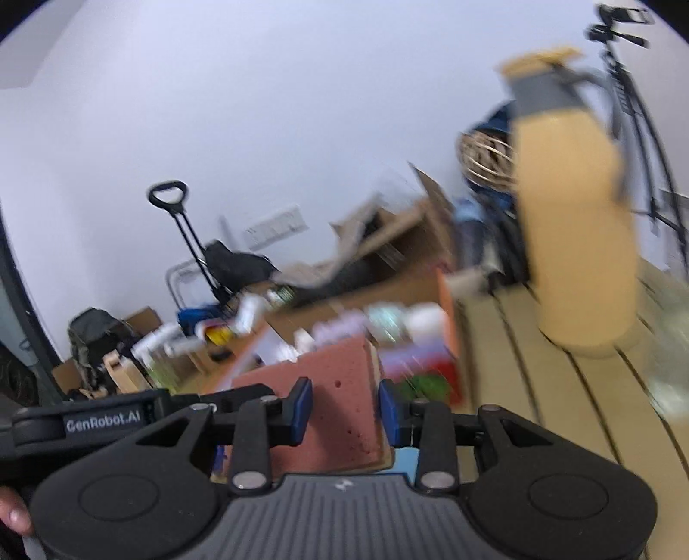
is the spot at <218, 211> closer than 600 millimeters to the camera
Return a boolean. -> false
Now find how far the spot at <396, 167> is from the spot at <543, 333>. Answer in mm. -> I get 790 millimeters.
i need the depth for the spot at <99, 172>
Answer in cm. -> I'd estimate 117.8 centimeters.
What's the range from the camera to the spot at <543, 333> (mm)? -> 337 millimeters.
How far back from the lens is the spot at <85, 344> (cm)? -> Looks like 124.2 centimeters.
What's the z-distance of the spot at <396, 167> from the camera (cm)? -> The depth is 95.2 centimeters.
